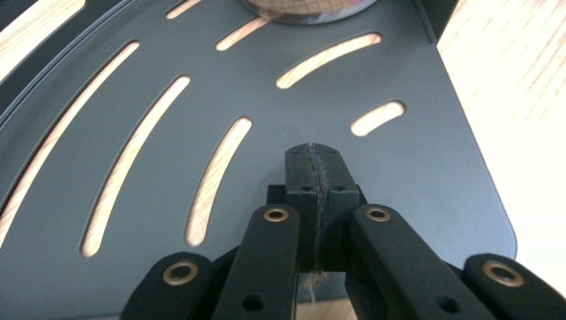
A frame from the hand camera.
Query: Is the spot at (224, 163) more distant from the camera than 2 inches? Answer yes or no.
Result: Yes.
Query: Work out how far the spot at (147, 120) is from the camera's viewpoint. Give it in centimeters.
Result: It's 13.1 centimeters away.
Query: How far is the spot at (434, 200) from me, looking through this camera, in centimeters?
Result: Estimated at 10.5 centimeters.
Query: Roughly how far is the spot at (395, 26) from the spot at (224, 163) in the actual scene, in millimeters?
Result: Somewhere around 105 millimeters.
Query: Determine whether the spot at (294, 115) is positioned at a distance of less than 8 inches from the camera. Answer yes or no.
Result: Yes.
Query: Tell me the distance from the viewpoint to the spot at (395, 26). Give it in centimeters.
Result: Roughly 14.0 centimeters.
